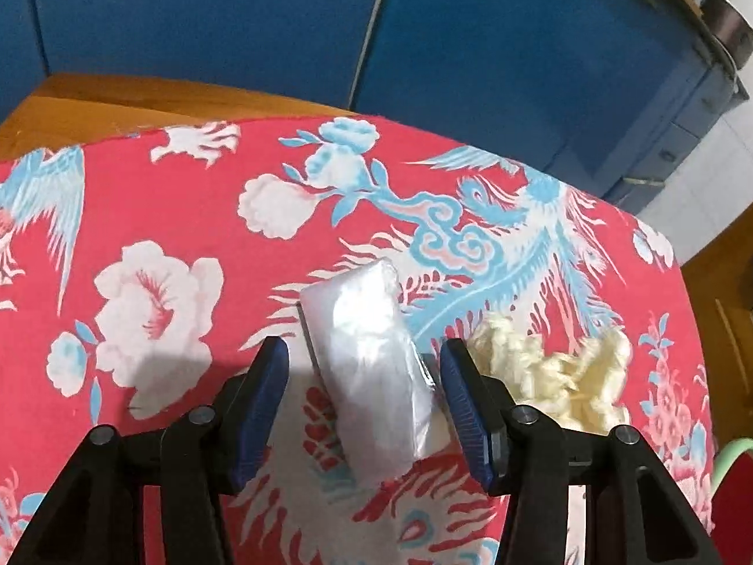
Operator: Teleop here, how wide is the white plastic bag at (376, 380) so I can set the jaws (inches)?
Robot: 1.3
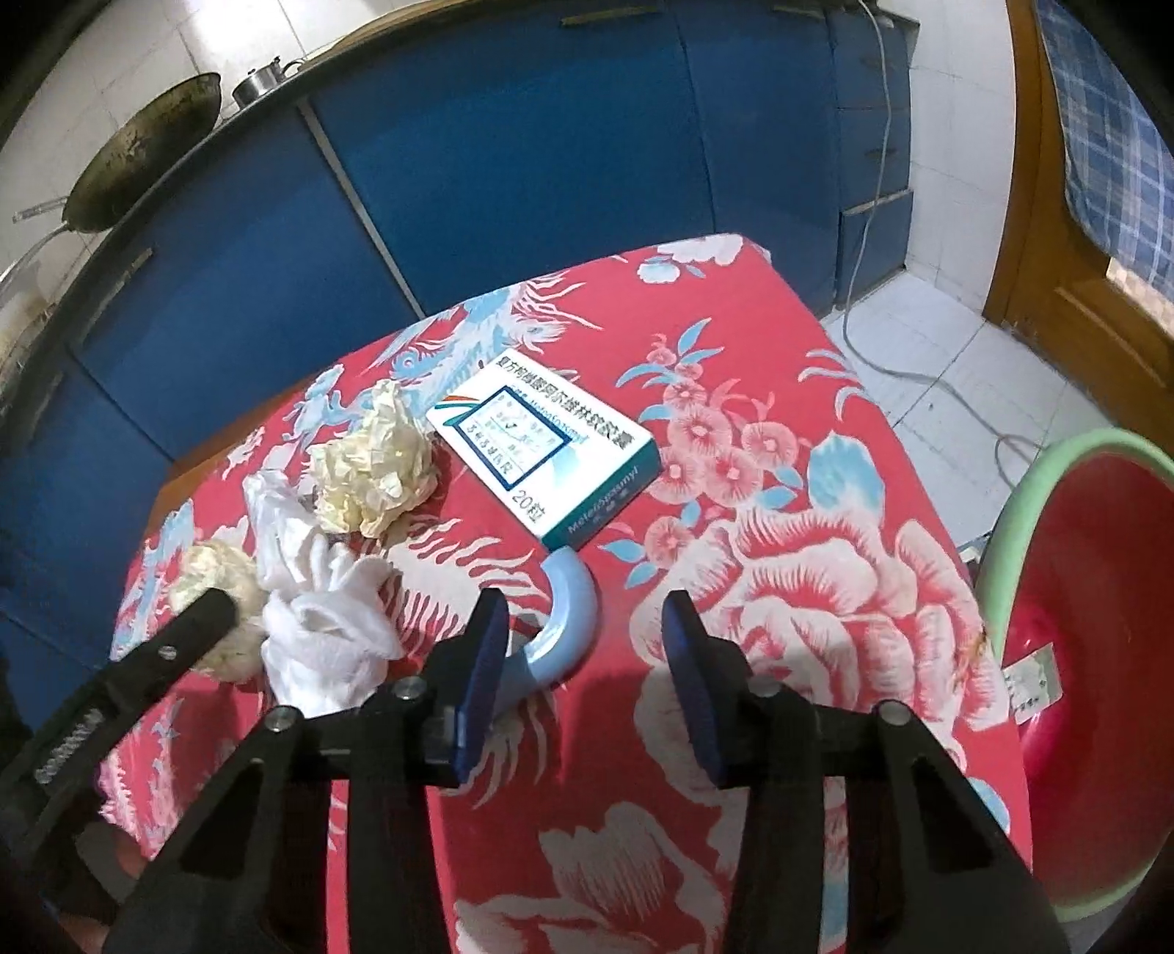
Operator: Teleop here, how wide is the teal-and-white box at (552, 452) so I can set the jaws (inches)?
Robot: 1.9
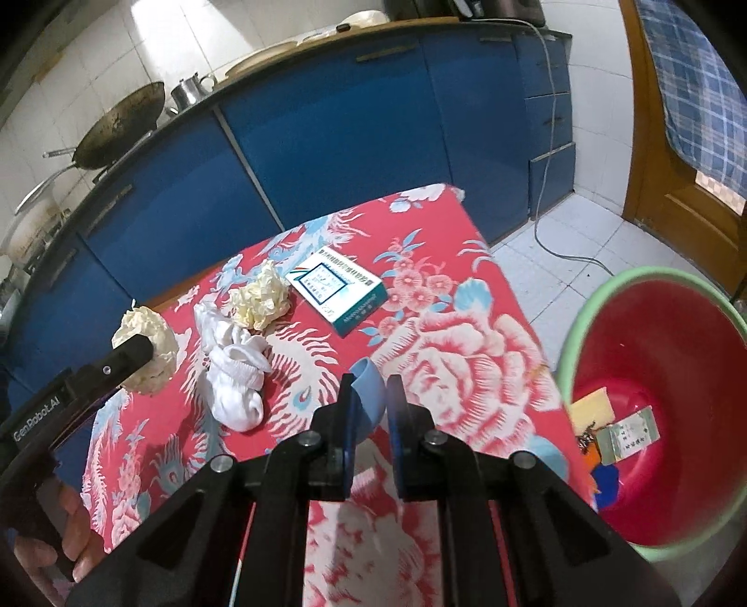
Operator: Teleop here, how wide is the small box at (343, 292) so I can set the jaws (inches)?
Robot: 1.9
